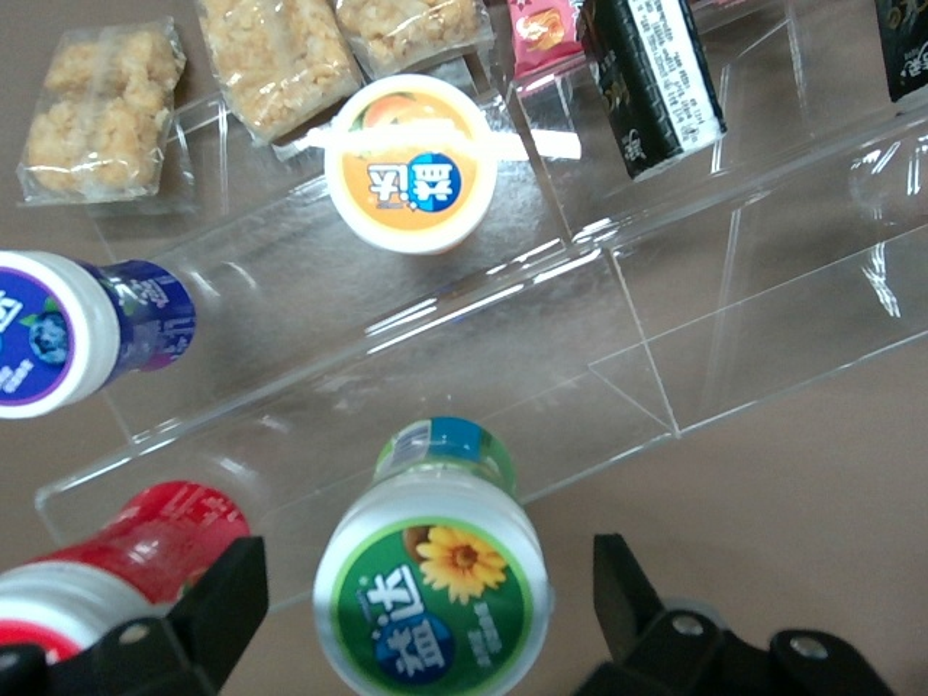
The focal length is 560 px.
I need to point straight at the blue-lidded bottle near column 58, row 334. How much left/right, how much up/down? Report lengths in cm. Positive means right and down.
[-12.3, -5.5]
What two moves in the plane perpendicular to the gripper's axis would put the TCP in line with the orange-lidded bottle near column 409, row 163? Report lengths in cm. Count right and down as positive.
[-0.9, -10.8]
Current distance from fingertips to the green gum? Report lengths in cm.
3.2
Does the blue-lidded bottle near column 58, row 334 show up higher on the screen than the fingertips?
yes
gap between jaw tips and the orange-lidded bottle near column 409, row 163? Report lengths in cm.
11.3
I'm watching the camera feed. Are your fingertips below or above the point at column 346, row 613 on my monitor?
above
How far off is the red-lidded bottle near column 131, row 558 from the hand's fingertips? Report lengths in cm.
8.2
